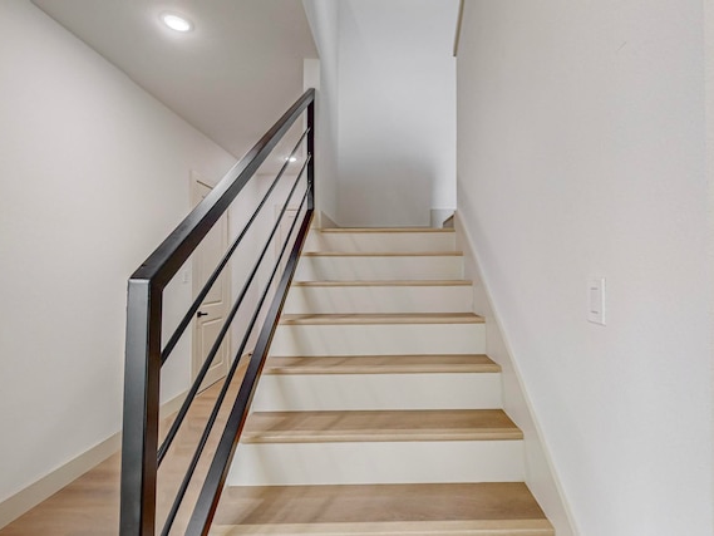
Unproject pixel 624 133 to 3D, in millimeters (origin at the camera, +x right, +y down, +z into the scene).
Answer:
(513, -257, 836)

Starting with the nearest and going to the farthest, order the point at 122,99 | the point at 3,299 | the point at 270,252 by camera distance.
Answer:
the point at 3,299
the point at 122,99
the point at 270,252

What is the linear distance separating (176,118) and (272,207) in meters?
1.92

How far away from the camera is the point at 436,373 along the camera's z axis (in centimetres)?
169

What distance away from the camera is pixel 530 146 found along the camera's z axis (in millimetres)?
1359

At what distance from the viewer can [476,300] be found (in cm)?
210

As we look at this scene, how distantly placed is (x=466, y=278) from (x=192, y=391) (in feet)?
5.42

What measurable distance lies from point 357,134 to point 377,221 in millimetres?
866

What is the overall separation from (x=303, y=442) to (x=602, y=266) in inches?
41.5

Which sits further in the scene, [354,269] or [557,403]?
[354,269]

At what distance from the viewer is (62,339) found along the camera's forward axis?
230 cm

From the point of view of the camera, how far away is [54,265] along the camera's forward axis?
225cm

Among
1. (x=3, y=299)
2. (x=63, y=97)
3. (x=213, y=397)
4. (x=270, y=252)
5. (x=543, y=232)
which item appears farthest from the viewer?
(x=270, y=252)

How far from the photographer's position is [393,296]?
2219 millimetres

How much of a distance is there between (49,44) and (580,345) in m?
2.67

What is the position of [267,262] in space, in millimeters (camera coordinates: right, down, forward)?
(-1065, -59, 5306)

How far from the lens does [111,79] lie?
8.80 feet

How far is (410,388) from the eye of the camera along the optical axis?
1.70m

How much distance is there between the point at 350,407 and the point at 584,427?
2.92 ft

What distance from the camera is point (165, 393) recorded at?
3376 millimetres

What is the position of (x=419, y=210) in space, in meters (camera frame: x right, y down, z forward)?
(0.62, -0.56, 4.31)

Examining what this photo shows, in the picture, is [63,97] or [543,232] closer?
[543,232]

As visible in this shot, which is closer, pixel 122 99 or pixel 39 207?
pixel 39 207
